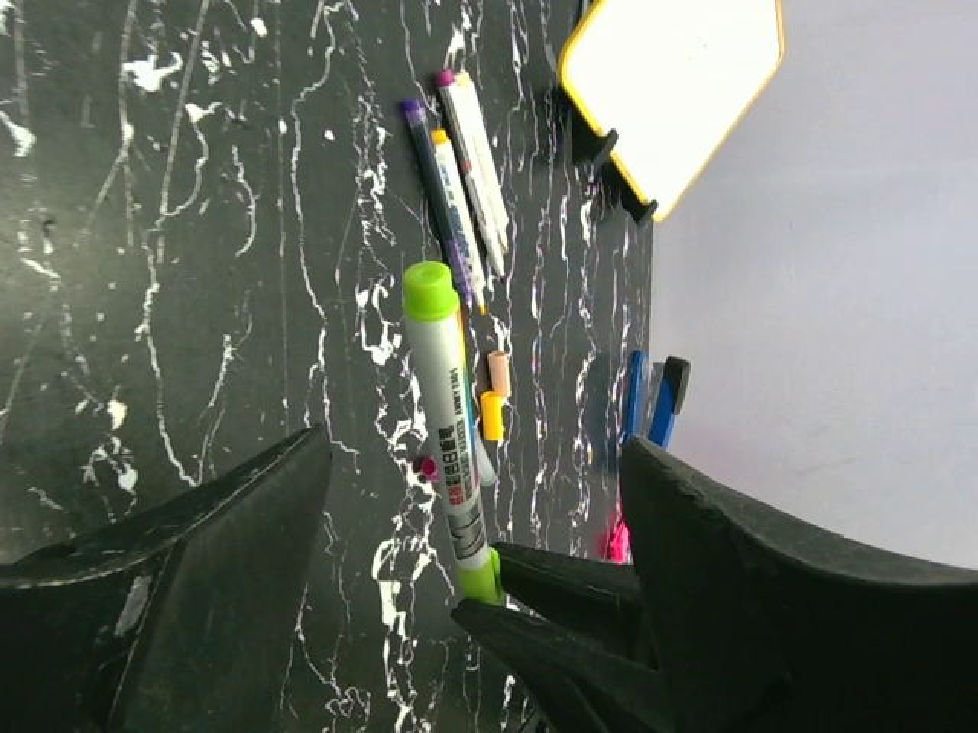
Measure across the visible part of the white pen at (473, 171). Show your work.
Physical size ~ 12.7 cm
Endpoints: (445, 70), (502, 276)
Size in pixels = sqrt((502 - 445)**2 + (276 - 70)**2) = 214 px
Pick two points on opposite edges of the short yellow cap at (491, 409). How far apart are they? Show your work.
Physical size ~ 3.2 cm
Endpoints: (490, 391), (493, 440)
Size in pixels = sqrt((493 - 490)**2 + (440 - 391)**2) = 49 px
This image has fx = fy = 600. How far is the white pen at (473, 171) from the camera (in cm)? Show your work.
Depth = focal length * physical size / size in pixels = 600 * 12.7 / 214 = 35.6 cm
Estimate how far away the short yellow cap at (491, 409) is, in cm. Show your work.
Depth = focal length * physical size / size in pixels = 600 * 3.2 / 49 = 39.2 cm
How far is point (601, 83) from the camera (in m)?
0.441
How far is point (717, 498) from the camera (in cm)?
9.7
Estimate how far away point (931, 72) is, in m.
0.627
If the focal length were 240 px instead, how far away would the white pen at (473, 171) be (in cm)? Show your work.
Depth = focal length * physical size / size in pixels = 240 * 12.7 / 214 = 14.2 cm
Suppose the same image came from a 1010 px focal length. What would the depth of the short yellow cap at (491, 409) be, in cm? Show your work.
Depth = focal length * physical size / size in pixels = 1010 * 3.2 / 49 = 66.0 cm
